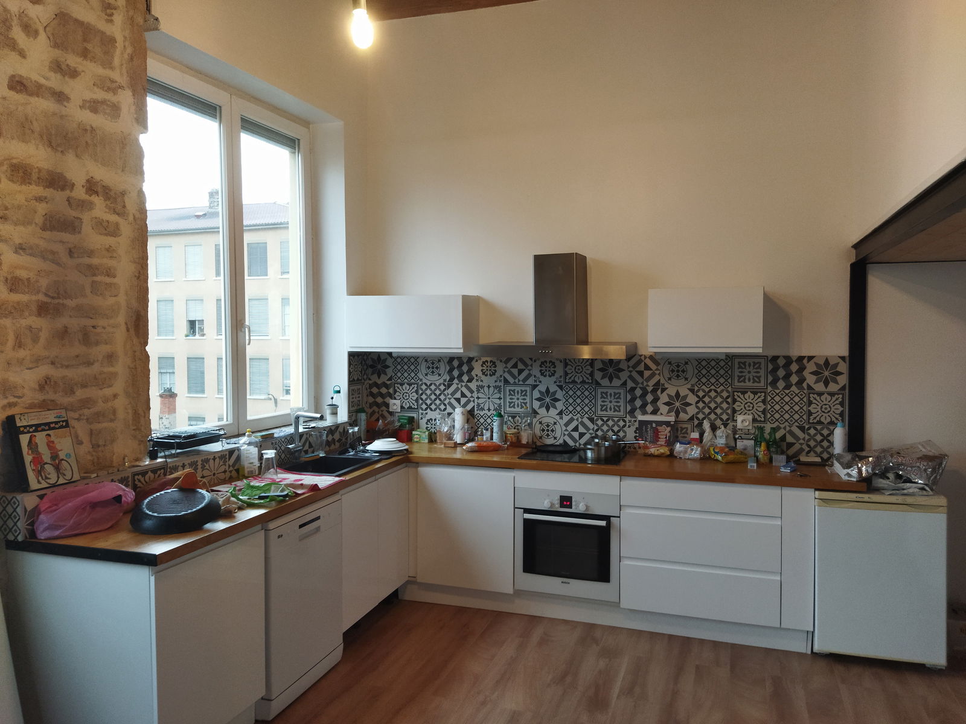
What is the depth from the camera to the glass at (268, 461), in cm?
388.0
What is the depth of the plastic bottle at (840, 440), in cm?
413.9
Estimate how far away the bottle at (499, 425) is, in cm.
483.6
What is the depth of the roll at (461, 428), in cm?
486.4
